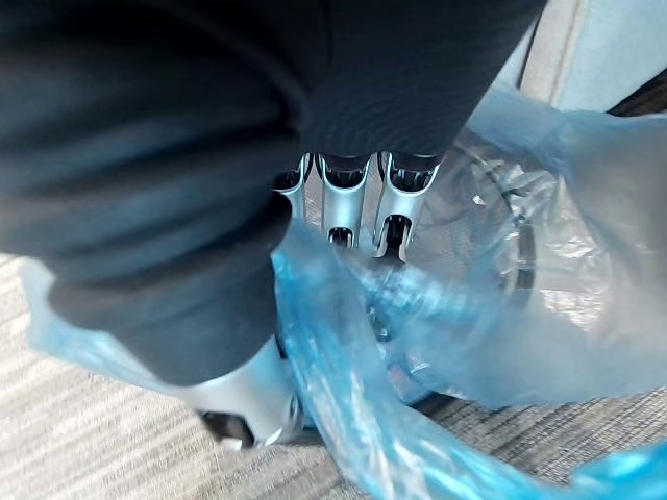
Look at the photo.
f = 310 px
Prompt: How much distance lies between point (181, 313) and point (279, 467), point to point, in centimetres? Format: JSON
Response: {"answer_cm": 35}

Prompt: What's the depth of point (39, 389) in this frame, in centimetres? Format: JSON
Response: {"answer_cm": 44}

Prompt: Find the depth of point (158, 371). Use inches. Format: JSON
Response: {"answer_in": 3}

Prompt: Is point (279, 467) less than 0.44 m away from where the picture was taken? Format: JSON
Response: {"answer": true}

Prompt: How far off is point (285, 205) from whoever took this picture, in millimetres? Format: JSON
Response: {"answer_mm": 69}

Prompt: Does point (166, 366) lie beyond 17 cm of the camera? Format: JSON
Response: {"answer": false}

